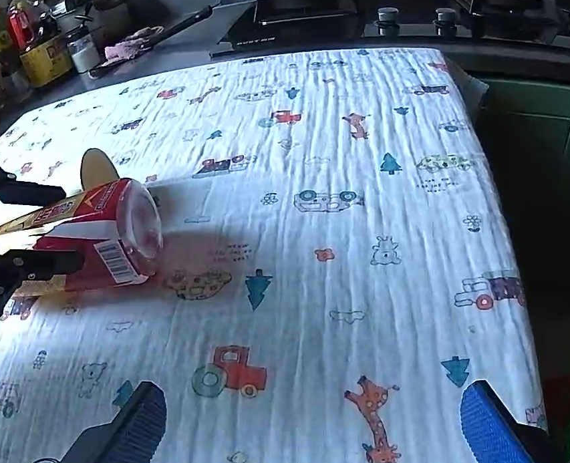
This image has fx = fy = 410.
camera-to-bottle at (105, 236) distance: 246 mm.
